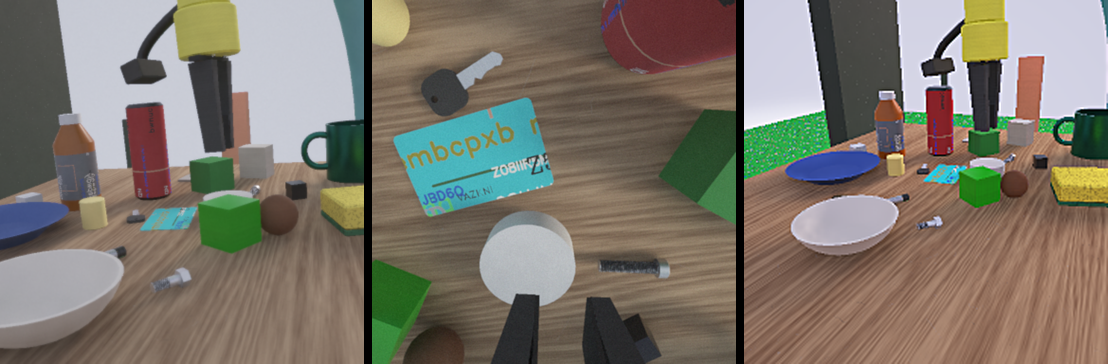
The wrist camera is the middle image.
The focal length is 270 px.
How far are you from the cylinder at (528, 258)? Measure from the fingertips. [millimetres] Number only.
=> 55
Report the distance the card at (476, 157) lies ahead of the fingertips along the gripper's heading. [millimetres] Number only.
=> 70
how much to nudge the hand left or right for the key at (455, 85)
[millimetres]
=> left by 56
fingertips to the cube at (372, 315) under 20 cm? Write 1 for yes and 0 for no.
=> 1
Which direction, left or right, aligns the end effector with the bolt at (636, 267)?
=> right
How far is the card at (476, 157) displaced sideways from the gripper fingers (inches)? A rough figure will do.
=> left by 2
